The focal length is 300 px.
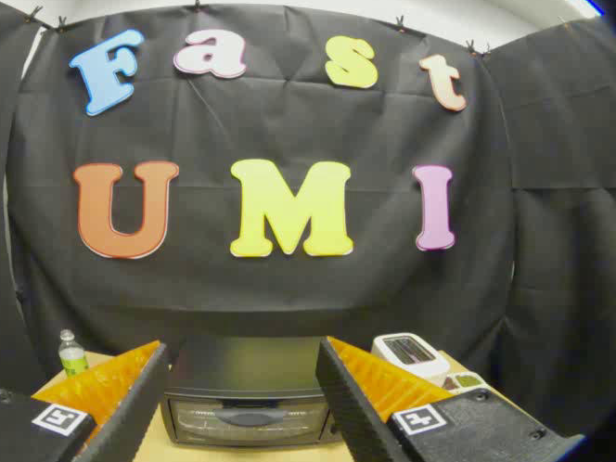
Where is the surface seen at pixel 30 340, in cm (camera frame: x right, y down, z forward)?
(-89.0, 43.9, 59.2)

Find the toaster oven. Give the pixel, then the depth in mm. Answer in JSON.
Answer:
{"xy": [248, 400], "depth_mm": 371}

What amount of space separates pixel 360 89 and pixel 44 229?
1.119 meters

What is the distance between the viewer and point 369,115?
88.4 cm

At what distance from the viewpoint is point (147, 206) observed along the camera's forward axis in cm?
71.8

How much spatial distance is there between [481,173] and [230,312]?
101.6 centimetres

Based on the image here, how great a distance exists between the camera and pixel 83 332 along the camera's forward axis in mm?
661

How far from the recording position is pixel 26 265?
0.610 meters

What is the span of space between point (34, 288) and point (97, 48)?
98.4 centimetres

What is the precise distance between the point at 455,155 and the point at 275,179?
0.648 m

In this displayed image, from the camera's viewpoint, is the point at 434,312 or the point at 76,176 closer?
the point at 76,176

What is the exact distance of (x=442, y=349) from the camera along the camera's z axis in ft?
3.046

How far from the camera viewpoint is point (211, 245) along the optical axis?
75.6 centimetres

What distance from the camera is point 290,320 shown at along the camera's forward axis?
793mm

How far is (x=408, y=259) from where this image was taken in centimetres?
87.7

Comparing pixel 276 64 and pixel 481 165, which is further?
pixel 481 165

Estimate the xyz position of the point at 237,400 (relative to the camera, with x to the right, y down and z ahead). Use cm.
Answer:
(-9.1, 29.2, 36.8)

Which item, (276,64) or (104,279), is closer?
(104,279)
